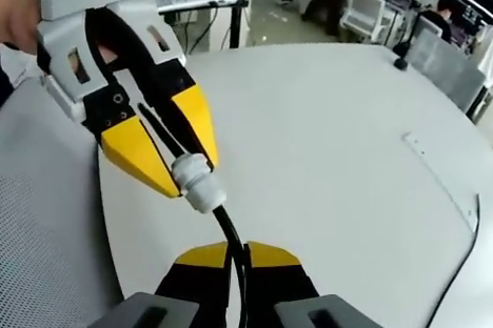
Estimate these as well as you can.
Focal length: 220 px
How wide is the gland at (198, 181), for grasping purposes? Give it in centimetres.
around 2.0cm
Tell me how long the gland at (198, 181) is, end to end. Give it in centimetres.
around 3.2cm
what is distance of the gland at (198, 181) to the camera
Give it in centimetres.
around 11.2cm
